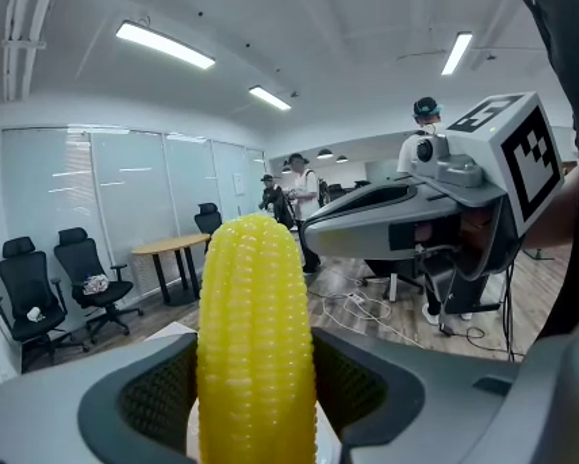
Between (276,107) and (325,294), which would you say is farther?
(276,107)

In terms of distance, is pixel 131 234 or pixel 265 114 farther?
pixel 265 114

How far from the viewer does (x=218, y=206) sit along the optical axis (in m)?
3.613

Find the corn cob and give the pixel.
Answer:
[255,391]

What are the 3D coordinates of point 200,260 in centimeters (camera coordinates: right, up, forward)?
(-146.4, -48.0, 316.7)

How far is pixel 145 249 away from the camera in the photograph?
1949 mm

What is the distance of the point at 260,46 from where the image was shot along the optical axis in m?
2.707

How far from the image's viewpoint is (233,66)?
281.0cm

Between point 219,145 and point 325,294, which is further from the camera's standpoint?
point 219,145

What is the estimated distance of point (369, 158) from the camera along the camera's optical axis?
5493mm

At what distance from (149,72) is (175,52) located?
4.166 ft

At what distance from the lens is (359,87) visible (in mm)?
3966

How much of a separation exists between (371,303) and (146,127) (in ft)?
11.486

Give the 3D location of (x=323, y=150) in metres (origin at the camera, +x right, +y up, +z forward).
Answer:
(0.890, 1.996, 4.941)

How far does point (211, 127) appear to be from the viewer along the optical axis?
3475 mm

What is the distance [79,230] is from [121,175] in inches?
35.76

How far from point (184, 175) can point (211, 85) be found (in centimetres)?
185.8

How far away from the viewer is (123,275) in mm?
1993
